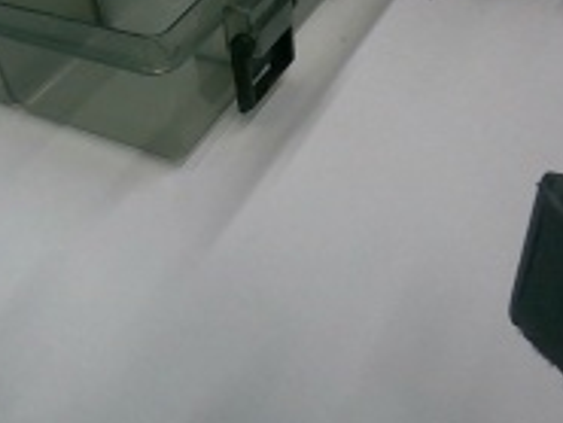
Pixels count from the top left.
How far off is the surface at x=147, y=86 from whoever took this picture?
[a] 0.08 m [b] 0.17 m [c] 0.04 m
[b]
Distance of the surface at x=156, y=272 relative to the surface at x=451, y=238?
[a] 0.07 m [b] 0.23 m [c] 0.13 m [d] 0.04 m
[a]
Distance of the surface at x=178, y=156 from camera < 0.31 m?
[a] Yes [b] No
[a]
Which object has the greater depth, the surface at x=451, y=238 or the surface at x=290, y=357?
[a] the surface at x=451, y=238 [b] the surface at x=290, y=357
[a]
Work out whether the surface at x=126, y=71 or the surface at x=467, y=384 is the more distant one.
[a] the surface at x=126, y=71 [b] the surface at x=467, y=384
[a]
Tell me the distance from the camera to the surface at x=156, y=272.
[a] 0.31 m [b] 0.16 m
[b]
